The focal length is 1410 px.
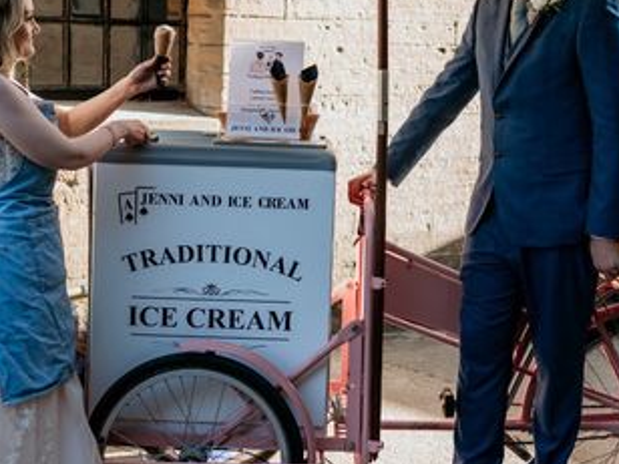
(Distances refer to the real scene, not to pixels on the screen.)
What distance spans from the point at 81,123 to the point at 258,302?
2.62ft

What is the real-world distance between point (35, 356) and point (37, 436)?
24 centimetres

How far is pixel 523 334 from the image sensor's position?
4.72 meters

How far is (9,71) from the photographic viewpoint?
418cm

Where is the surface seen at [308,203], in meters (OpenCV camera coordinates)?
(0.00, -0.09, 4.30)

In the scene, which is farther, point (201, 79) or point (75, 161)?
point (201, 79)

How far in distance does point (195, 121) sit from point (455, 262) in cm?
187

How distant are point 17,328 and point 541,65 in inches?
69.8

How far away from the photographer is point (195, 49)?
726 cm

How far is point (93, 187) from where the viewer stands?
4.30 metres

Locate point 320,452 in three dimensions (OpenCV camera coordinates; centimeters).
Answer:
(3, 69, 442)

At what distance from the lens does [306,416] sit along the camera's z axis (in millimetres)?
4323

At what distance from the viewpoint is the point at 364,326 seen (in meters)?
4.40

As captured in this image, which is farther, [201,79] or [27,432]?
[201,79]

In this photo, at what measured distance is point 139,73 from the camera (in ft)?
14.3

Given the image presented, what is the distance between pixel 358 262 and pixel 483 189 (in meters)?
0.49

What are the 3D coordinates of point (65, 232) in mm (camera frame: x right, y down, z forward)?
(-1180, 1, 6748)

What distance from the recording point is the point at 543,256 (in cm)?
443

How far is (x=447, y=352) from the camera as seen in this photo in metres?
7.56

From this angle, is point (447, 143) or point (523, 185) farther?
point (447, 143)

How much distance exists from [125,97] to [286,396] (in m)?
1.05
